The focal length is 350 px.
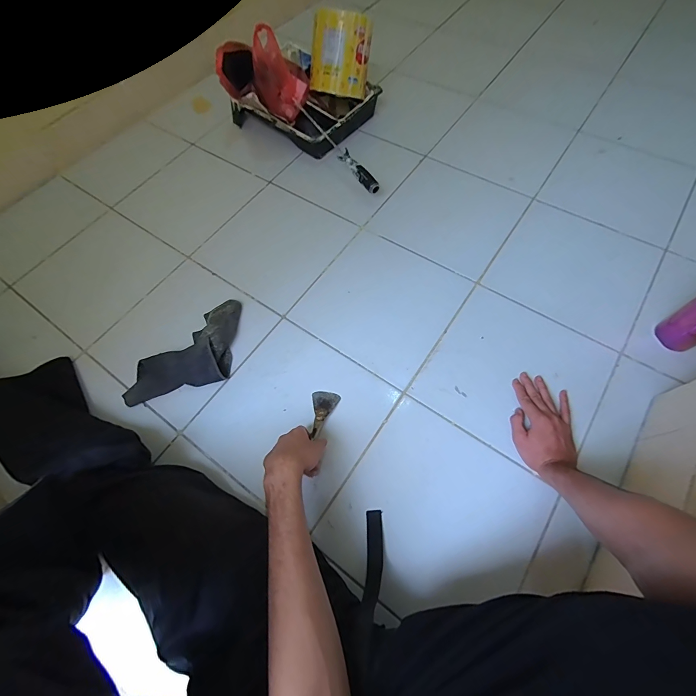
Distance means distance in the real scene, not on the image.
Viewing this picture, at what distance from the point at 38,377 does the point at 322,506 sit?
60.8 centimetres

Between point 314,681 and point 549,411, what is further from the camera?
point 549,411

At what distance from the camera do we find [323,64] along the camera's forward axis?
853 millimetres

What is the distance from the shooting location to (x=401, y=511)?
579mm

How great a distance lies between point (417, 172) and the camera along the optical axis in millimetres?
924

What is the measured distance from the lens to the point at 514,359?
667mm

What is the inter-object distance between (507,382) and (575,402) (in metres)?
0.120

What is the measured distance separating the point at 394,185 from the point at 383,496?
2.432 feet

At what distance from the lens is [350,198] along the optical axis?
87.3 cm

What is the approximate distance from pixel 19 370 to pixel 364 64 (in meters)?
1.034

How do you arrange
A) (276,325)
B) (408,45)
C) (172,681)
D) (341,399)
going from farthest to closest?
(408,45) > (276,325) > (341,399) > (172,681)

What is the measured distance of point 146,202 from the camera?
3.001ft

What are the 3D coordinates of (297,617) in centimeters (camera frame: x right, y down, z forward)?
(-5.1, 27.4, 35.2)

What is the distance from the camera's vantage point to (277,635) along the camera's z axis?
1.142ft

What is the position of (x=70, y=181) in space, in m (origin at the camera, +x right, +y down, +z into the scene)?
(-0.755, -0.452, 0.944)

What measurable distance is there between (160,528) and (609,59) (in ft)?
5.299

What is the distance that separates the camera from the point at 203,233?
2.853 ft

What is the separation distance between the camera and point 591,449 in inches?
23.36

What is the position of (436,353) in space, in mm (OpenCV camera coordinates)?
(175, 12, 688)

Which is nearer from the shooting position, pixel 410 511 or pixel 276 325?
pixel 410 511

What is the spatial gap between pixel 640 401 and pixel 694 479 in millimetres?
224

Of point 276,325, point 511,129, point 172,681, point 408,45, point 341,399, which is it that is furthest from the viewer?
point 408,45

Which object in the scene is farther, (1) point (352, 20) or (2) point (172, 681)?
(1) point (352, 20)
